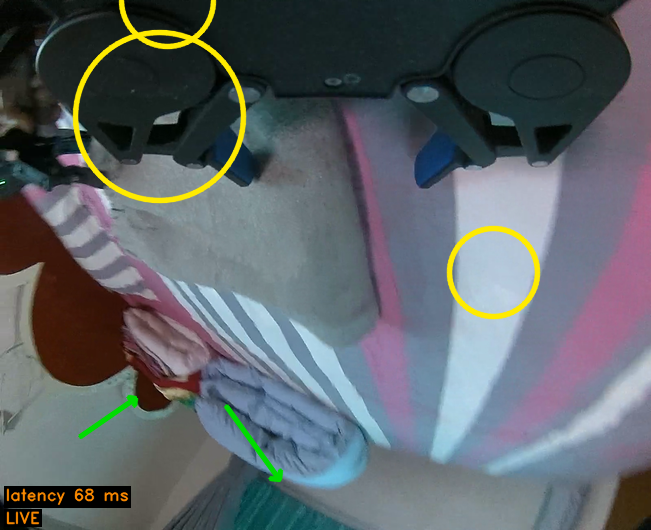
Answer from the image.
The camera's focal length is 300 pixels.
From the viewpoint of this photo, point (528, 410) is 31.0 cm away.
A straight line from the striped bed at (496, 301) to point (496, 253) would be 5.2 cm long.
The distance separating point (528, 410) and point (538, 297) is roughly 25.6 cm.
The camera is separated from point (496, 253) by 17.8 cm.
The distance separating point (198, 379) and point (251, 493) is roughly 105.5 cm.
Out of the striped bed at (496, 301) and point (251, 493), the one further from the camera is point (251, 493).
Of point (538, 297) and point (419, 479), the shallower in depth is point (538, 297).
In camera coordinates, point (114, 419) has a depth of 116.4 cm.
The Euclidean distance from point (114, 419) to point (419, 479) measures 156.2 cm.
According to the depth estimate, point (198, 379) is 94.5 cm from the camera.
